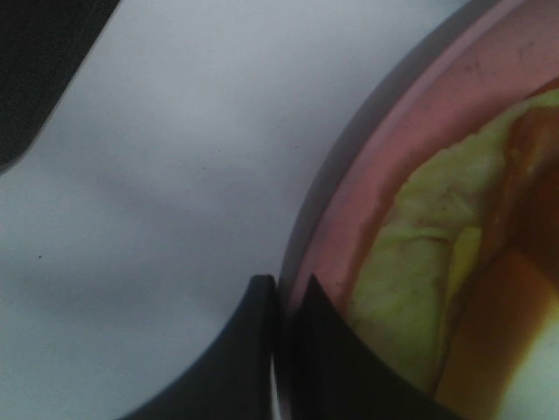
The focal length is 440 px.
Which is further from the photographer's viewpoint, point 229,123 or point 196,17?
point 229,123

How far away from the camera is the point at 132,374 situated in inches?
10.23

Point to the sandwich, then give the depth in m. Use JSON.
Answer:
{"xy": [410, 263], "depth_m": 0.125}

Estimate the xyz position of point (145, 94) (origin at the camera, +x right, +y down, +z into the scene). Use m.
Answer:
(-0.062, -0.045, 0.204)

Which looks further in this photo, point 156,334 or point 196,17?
point 156,334

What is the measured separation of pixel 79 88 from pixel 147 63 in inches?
1.25

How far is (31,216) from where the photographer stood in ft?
0.688

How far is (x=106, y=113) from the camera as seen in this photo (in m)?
0.202

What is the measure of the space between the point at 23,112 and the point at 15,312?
0.104m

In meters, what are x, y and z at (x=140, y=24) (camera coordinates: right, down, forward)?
(-0.061, -0.074, 0.193)

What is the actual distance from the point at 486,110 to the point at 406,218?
35 mm

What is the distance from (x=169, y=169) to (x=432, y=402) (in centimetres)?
17.8

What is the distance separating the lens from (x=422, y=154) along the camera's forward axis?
117 millimetres

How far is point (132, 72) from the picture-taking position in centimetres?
19.9

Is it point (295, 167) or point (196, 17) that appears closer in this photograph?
point (196, 17)

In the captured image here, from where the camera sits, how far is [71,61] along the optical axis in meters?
0.190

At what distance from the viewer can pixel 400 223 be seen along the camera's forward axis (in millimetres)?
122

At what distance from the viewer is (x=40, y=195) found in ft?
0.680
